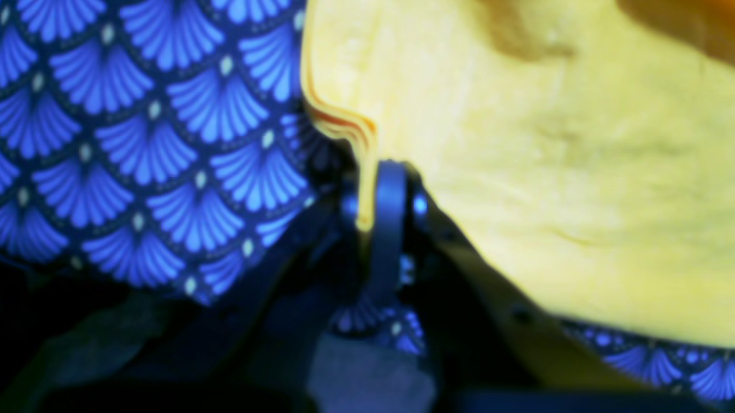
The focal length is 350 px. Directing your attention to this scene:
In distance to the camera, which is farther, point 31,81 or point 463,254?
point 31,81

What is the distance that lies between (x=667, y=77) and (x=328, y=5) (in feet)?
0.386

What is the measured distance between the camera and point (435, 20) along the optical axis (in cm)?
11.1

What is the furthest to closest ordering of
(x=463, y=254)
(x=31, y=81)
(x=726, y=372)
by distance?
(x=726, y=372)
(x=31, y=81)
(x=463, y=254)

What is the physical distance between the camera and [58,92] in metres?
0.117

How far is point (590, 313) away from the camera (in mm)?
121

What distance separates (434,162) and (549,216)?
4.5 cm

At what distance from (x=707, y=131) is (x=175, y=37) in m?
0.185

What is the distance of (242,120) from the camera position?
12.0 centimetres

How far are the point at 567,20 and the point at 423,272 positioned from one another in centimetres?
9.5

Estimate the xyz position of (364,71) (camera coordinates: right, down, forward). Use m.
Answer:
(-0.001, -0.044, 0.113)

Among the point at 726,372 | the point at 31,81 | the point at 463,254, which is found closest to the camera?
the point at 463,254

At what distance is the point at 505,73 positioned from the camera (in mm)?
113

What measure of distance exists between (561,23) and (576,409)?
117 millimetres

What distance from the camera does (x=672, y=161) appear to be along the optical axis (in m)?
0.117

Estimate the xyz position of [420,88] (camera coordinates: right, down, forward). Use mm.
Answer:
(17, -39, 116)

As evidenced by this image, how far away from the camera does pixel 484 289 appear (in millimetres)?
69

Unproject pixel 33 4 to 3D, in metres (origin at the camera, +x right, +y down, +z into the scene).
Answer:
(-0.108, -0.065, 0.112)

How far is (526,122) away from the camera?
115mm

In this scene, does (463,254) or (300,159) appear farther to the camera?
(300,159)

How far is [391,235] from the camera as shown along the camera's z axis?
0.320 feet

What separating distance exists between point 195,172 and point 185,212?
1.5 cm

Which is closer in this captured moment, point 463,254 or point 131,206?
point 463,254
